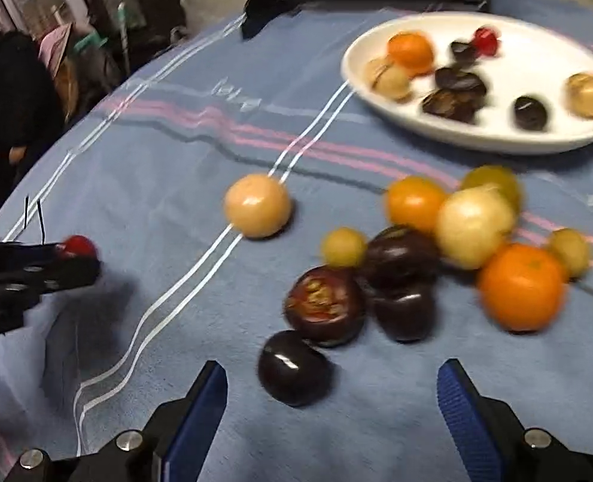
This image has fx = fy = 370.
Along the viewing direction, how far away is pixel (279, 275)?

21.9 centimeters

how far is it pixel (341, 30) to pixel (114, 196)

33.7 centimeters

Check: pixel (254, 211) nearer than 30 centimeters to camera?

yes

